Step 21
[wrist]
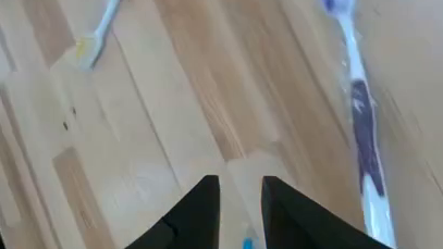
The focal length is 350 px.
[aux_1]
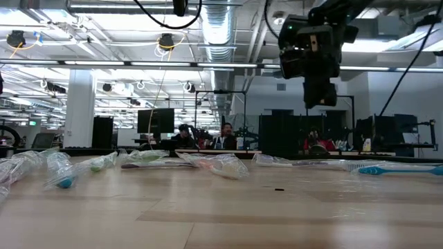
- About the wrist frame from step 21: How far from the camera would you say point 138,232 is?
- 28.7 centimetres
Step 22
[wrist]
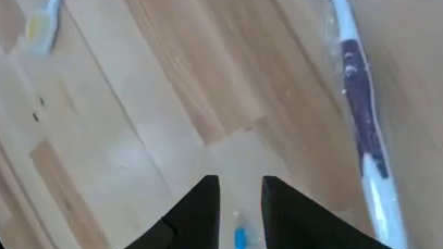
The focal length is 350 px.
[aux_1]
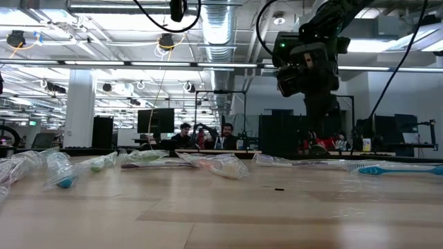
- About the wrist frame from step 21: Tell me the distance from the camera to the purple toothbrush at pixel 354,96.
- 19.2 centimetres
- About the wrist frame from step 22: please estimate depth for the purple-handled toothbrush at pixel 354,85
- 15.6 centimetres
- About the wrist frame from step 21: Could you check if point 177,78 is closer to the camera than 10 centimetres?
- No
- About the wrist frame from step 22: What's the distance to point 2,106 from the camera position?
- 30.9 centimetres
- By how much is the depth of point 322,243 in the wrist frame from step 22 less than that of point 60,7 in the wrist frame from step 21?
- 23.8 centimetres
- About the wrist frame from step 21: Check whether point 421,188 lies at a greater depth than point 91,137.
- No
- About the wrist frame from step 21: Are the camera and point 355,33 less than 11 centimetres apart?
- No
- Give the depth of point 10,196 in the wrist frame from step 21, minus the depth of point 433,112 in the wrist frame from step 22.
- 22.7 centimetres
